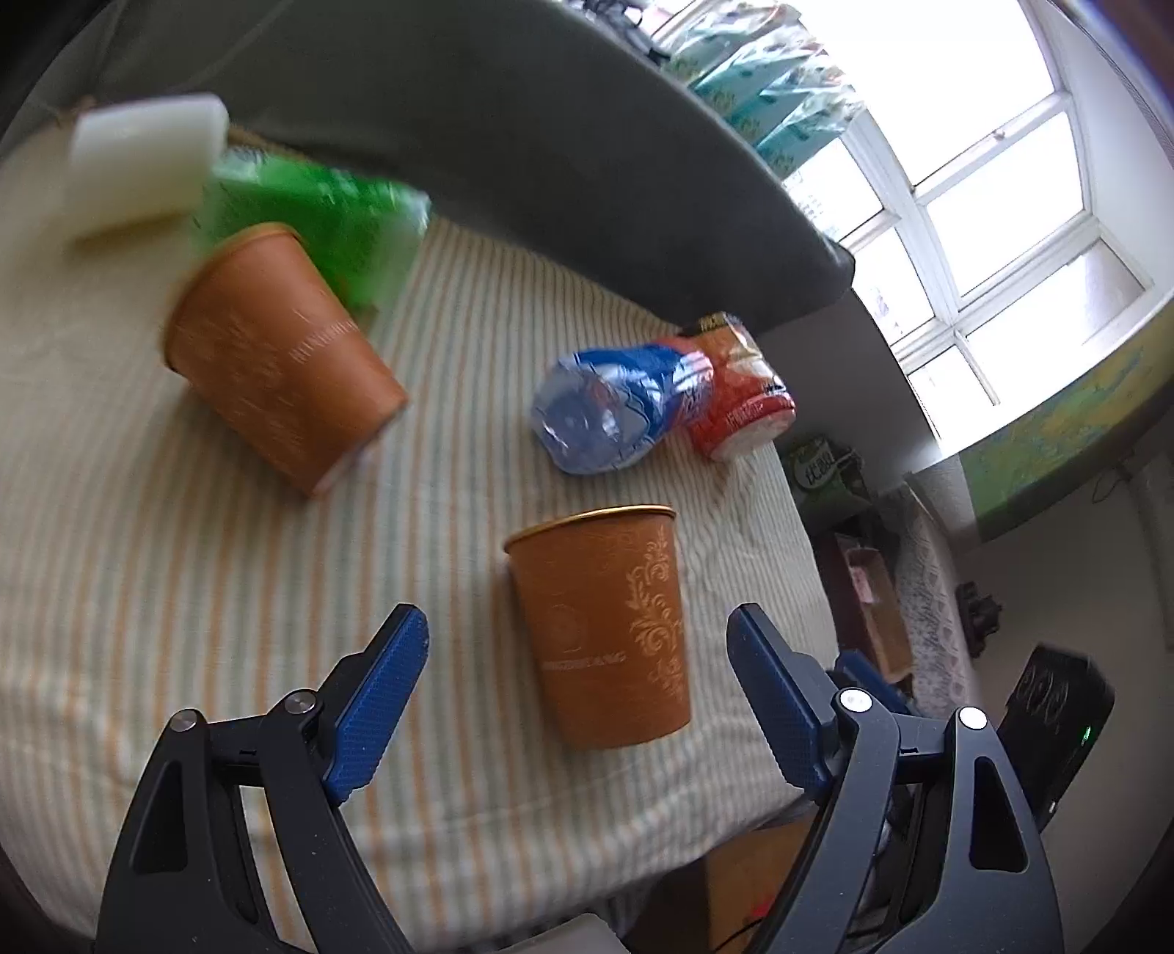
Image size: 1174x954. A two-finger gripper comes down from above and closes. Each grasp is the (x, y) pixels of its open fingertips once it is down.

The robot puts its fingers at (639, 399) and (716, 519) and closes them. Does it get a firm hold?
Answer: No

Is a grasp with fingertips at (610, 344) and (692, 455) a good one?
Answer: Yes

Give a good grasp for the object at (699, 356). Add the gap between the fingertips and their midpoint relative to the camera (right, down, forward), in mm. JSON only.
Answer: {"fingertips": [[595, 346], [680, 467]], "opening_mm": 89, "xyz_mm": [35, -49, 262]}

